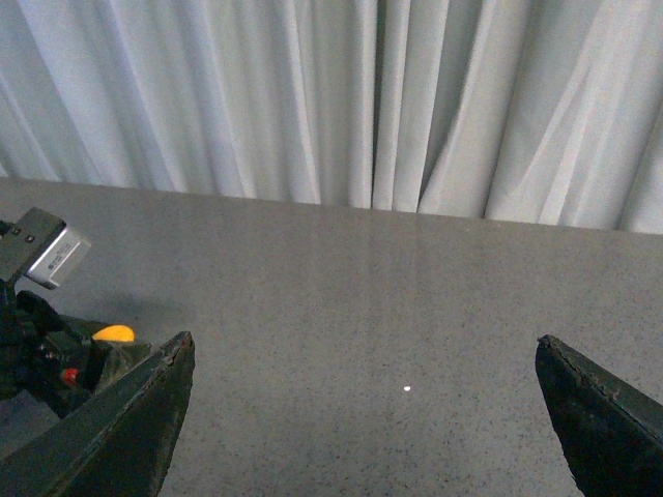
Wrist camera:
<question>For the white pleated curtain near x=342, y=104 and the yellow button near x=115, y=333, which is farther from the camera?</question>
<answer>The white pleated curtain, by depth.</answer>
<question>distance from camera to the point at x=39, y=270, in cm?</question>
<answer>Roughly 25.7 centimeters.</answer>
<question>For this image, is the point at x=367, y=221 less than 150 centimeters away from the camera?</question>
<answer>Yes.</answer>
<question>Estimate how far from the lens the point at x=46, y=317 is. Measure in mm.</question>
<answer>Estimated at 286 millimeters.</answer>
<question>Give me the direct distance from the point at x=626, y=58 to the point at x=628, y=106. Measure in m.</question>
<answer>That's roughly 0.062 meters.</answer>
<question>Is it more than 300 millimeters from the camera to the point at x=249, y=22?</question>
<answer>Yes.</answer>
